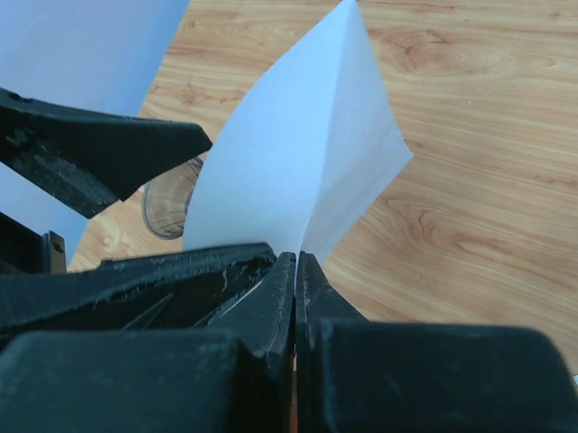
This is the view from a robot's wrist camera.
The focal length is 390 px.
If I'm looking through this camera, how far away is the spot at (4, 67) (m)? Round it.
~0.54 meters
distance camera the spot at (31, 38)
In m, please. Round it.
~0.55 meters
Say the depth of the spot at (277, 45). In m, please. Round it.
~0.55 meters
